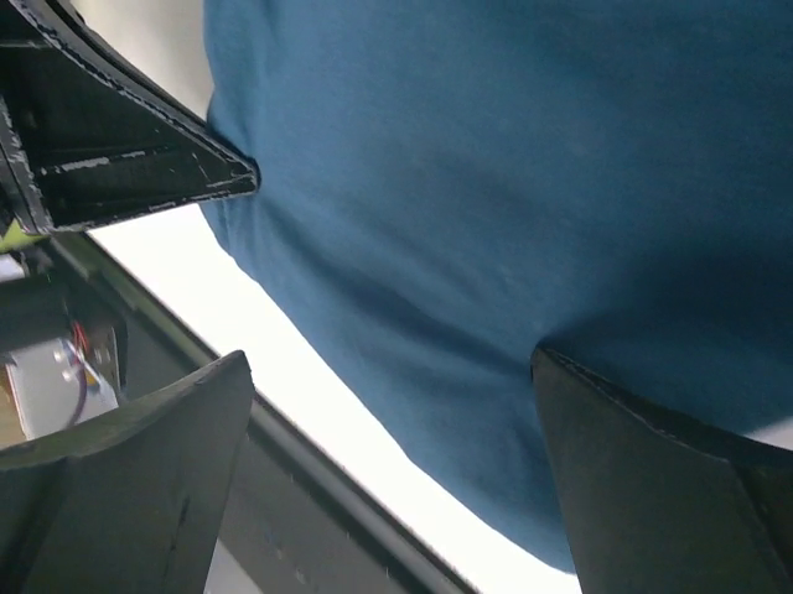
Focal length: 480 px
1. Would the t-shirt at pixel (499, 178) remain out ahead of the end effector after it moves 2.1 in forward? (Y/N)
N
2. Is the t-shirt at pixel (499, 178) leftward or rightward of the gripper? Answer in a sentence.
To line up with the t-shirt at pixel (499, 178), the gripper must shift right.
